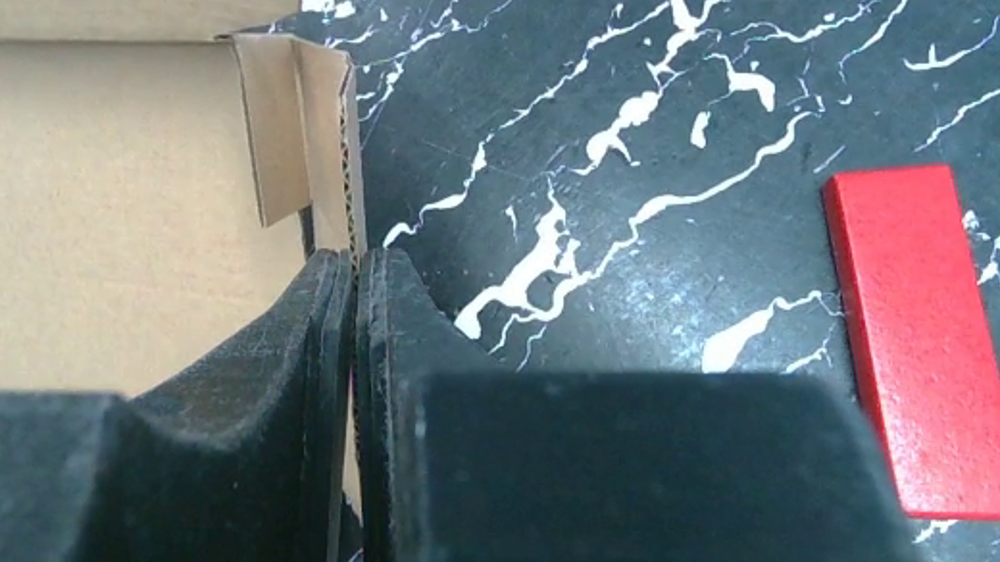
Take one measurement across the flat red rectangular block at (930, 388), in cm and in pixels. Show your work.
Real span: about 8.5 cm
Opposite edges: (886, 169), (956, 518)
Span in the image = sqrt((956 - 886)^2 + (518 - 169)^2) = 356 px
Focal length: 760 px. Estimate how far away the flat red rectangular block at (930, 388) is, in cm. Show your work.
Depth = focal length * real span / span in the image = 760 * 8.5 / 356 = 18.1 cm
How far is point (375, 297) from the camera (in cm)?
11.5
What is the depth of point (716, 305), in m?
0.216
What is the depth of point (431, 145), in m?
0.253
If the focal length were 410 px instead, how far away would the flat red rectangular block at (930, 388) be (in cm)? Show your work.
Depth = focal length * real span / span in the image = 410 * 8.5 / 356 = 9.8 cm
